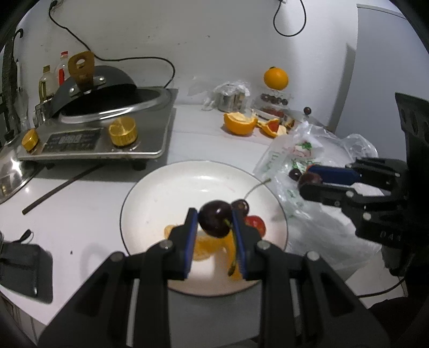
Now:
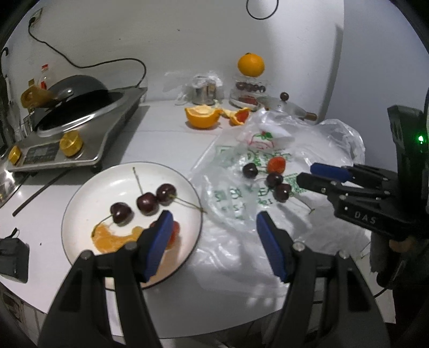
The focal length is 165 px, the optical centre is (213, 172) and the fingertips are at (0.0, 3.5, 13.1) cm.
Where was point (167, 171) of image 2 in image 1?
[235, 171]
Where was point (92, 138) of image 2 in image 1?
[143, 130]
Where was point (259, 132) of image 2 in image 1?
[301, 142]
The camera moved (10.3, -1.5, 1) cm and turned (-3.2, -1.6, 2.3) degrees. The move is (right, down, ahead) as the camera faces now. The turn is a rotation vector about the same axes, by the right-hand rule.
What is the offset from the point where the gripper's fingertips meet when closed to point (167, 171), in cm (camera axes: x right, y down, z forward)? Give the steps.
Match in image 1: (235, 171)
Lens distortion: small
With the camera's turn undone = (235, 171) rotated by (3.2, 1.6, -2.3) degrees = (240, 161)
Shift in x = 240 - 167 = 73 px
Pixels from centre = 240 - 213 = 27 px
Depth = (focal length × move right - pixels from centre × move ahead) / shift = (165 × 10.3 - 27 × 1) / 73 = (1699.5 - 27) / 73 = 1672.5 / 73 = 22.9 cm
Right of the camera ≈ -6.6 cm
Down from the camera ≈ -0.2 cm
Offset = (right, down, depth) - fingertips = (-6.6, -0.2, 22.9) - (0.0, 3.5, 13.1) = (-6.6, -3.7, 9.8) cm
Between the fingers? no
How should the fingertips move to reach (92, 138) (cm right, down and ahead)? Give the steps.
Match in image 1: (143, 130)
Lens distortion: too large to triangulate
Estimated depth ≈ 20.5 cm
Right of the camera ≈ -19.1 cm
Down from the camera ≈ -5.5 cm
Offset = (right, down, depth) - fingertips = (-19.1, -5.5, 20.5) - (0.0, 3.5, 13.1) = (-19.1, -9.0, 7.4) cm
Between the fingers? no
